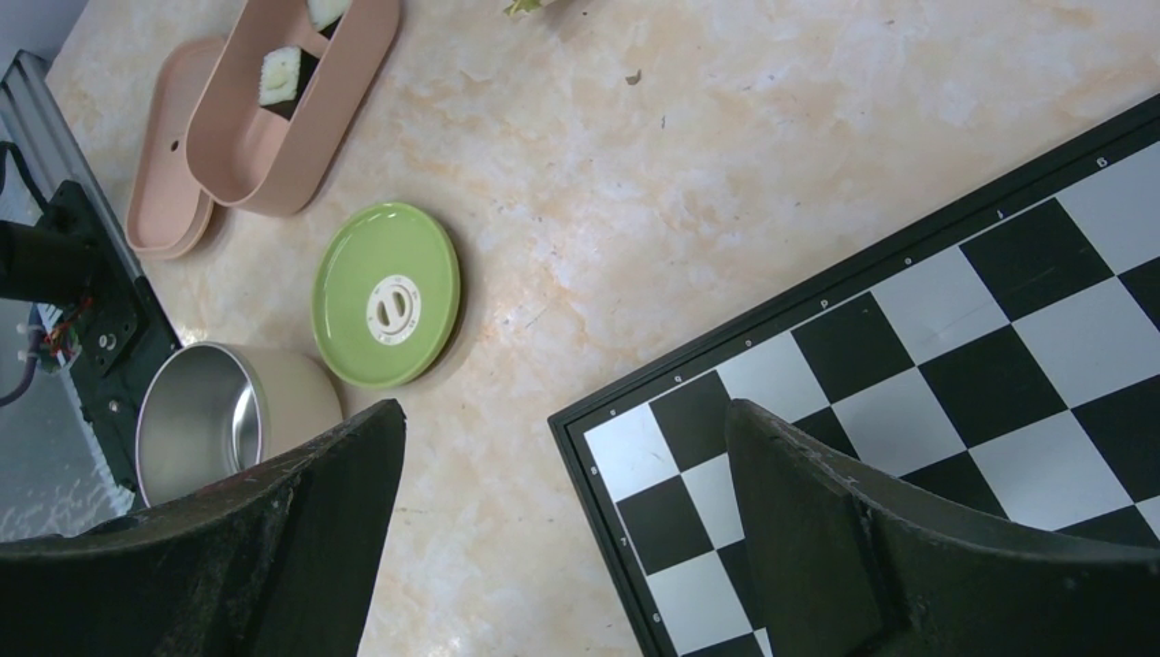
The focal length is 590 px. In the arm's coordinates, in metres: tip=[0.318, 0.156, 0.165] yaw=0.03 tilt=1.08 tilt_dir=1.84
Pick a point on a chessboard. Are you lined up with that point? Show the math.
Chessboard: pixel (956, 356)
Where the gripper would land if lowered vertically: (686, 419)
Gap right in the picture: about 0.108 m
Gap up in the picture: about 0.024 m
Picture right, in the arm's axes = (cos(yaw), sin(yaw)) = (cos(0.03), sin(0.03)) = (1.000, 0.030)
Picture up, in the arm's axes = (-sin(yaw), cos(yaw)) = (-0.030, 1.000)
Move = gap right * picture right + gap up * picture up = 0.108 * (1.000, 0.030) + 0.024 * (-0.030, 1.000) = (0.107, 0.027) m
New position = tip + move = (0.318, 0.156) + (0.107, 0.027) = (0.425, 0.183) m
Length of the move = sqrt(0.107^2 + 0.027^2) = 0.110 m
Lined up (within 0.02 m)? 0.110 >= 0.02, so no
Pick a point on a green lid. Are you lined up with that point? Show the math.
Green lid: pixel (385, 300)
Where the gripper would land if lowered vertically: (686, 419)
Gap right in the picture: about -0.189 m
Gap up in the picture: about 0.073 m
Picture right, in the arm's axes = (cos(yaw), sin(yaw)) = (cos(0.03), sin(0.03)) = (1.000, 0.030)
Picture up, in the arm's axes = (-sin(yaw), cos(yaw)) = (-0.030, 1.000)
Move = gap right * picture right + gap up * picture up = -0.189 * (1.000, 0.030) + 0.073 * (-0.030, 1.000) = (-0.191, 0.067) m
New position = tip + move = (0.318, 0.156) + (-0.191, 0.067) = (0.127, 0.223) m
Length of the move = sqrt((-0.191)^2 + 0.067^2) = 0.202 m
Lined up (within 0.02 m)? 0.202 >= 0.02, so no
